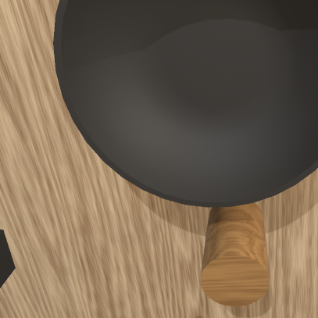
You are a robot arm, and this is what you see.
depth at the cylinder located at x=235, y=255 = 17.0 cm.
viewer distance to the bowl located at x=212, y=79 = 18.4 cm.
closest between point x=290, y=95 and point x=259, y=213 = Point x=290, y=95.
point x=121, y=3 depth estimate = 16.7 cm.
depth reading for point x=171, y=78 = 18.8 cm.
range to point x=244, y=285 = 17.7 cm.
